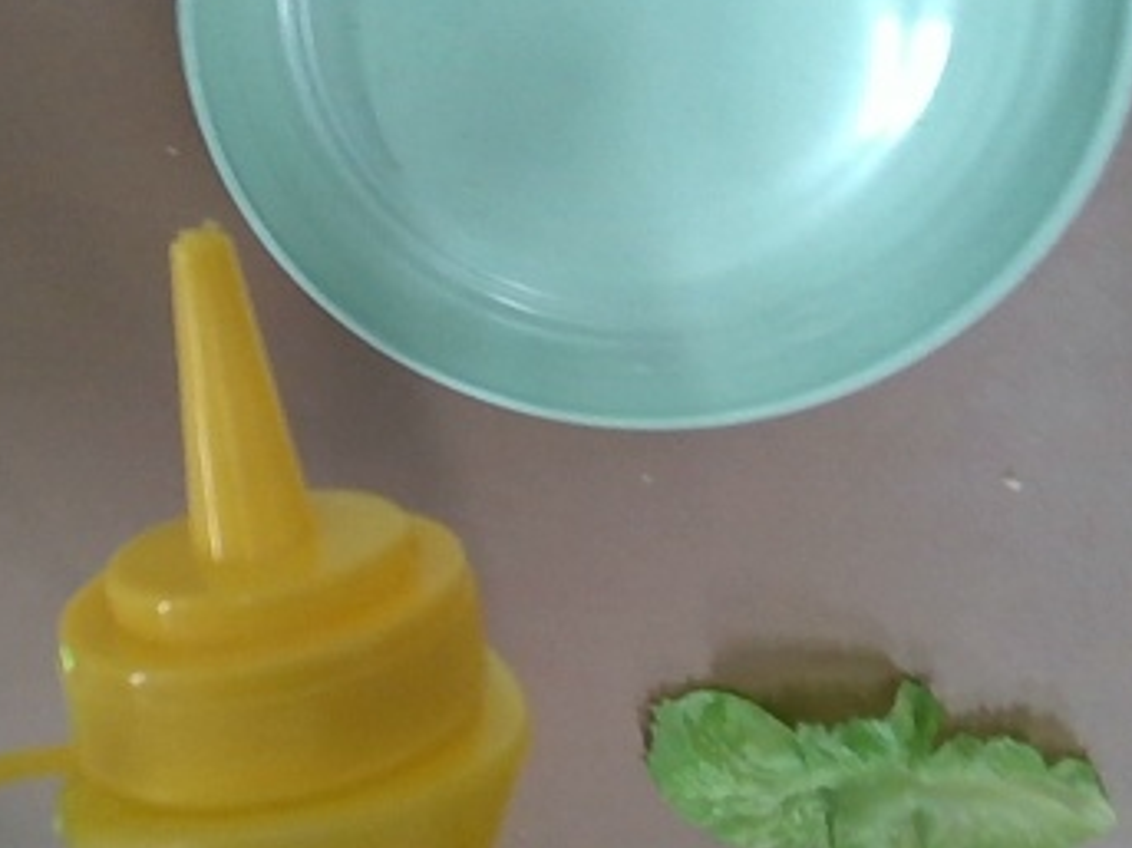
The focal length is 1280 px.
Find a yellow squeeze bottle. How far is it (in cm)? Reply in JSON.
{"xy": [292, 707], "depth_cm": 10.1}
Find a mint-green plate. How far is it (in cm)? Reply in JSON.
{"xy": [668, 1], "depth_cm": 28.1}
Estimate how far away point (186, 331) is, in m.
0.110
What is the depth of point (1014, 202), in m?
0.285
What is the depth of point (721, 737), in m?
0.465
